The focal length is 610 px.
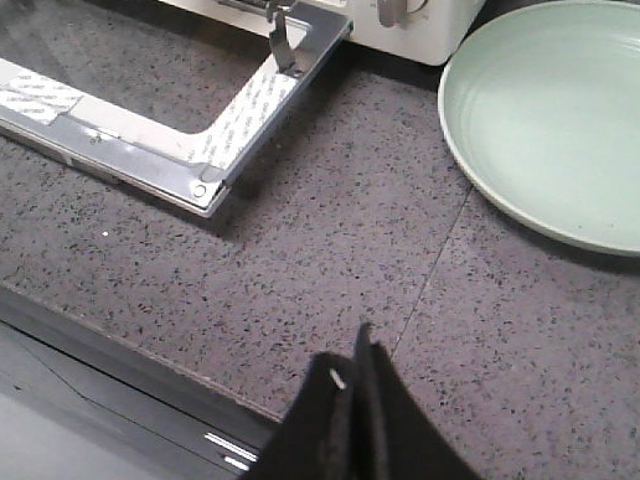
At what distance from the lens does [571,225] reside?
1.068 ft

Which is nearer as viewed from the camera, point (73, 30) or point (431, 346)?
point (431, 346)

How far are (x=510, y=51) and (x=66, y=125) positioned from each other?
0.275 metres

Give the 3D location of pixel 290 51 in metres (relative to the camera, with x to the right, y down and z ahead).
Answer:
(-0.017, -0.110, 0.356)

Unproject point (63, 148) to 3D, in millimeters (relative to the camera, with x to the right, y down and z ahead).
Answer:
(-141, -51, 343)

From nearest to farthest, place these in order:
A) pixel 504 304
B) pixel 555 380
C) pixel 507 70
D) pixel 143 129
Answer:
pixel 555 380
pixel 504 304
pixel 143 129
pixel 507 70

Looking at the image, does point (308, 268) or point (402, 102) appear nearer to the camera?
point (308, 268)

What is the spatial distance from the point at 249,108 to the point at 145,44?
0.478ft

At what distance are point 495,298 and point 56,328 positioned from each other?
9.33 inches

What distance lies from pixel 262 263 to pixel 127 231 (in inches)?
3.22

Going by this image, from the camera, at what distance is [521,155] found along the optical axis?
35.5 centimetres

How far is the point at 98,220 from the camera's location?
1.167 feet

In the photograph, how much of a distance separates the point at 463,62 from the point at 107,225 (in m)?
0.234

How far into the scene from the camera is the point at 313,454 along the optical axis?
0.079 metres

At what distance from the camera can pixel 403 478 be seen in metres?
0.072

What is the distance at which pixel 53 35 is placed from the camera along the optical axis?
452mm

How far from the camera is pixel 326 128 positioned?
38.4 cm

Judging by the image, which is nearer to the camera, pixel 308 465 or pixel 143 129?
pixel 308 465

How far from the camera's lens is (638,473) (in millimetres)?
260

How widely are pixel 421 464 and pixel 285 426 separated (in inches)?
0.81

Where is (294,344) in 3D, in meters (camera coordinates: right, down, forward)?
(-0.013, 0.052, 0.305)

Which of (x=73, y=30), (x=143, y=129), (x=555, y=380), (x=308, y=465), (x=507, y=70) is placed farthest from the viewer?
(x=73, y=30)

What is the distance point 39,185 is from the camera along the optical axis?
0.374 meters
